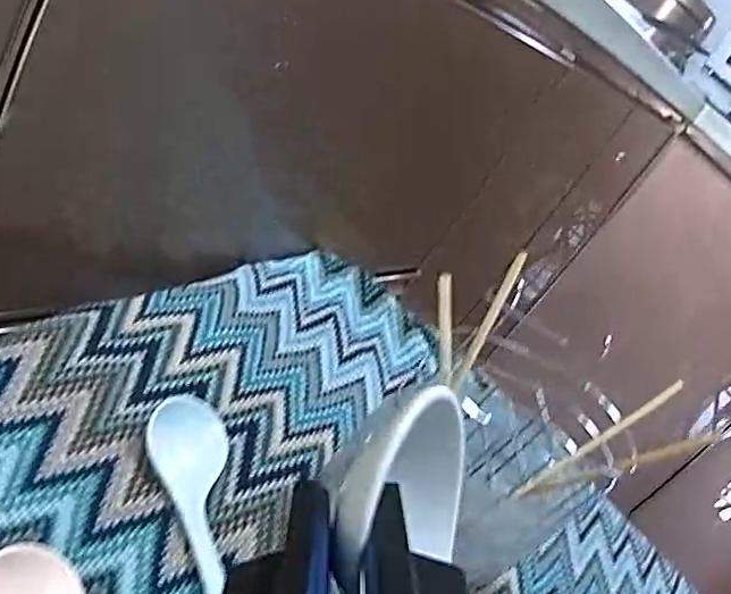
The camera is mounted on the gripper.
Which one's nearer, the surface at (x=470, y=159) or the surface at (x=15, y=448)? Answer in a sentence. In the comparison between the surface at (x=470, y=159) and the surface at (x=15, y=448), the closer to the camera is the surface at (x=15, y=448).
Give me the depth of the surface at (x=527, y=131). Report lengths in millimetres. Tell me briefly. The camera depth at the surface at (x=527, y=131) is 756 mm.
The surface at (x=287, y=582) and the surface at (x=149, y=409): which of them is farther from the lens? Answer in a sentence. Of the pair the surface at (x=287, y=582) and the surface at (x=149, y=409), the one farther out is the surface at (x=149, y=409).
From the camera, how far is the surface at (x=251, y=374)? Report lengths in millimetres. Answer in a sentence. The estimated depth of the surface at (x=251, y=374) from the camera is 467 mm.
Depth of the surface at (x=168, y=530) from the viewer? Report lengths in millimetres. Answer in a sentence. The estimated depth of the surface at (x=168, y=530) from the camera is 336 mm.
